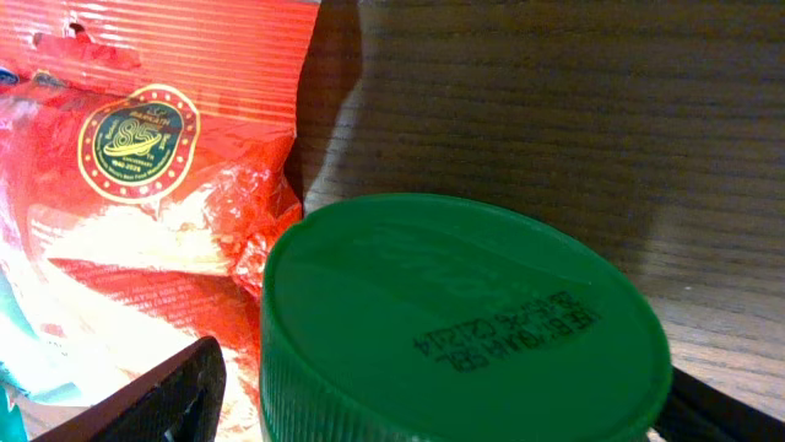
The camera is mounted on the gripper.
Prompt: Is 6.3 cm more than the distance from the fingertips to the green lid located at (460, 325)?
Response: yep

